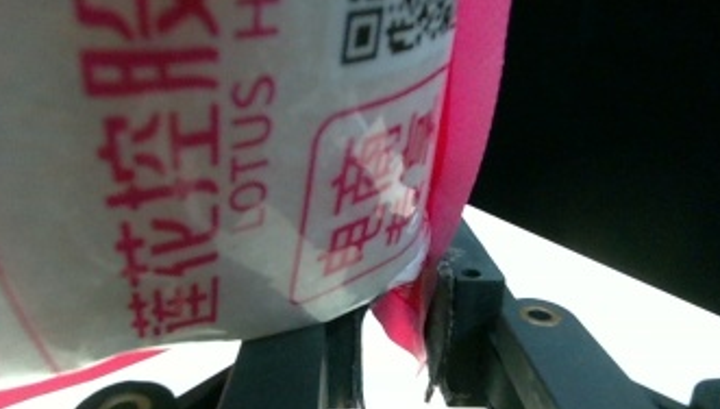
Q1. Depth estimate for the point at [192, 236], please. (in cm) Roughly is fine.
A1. 5 centimeters, roughly.

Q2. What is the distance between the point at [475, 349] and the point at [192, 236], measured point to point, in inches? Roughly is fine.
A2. Close to 2 inches.

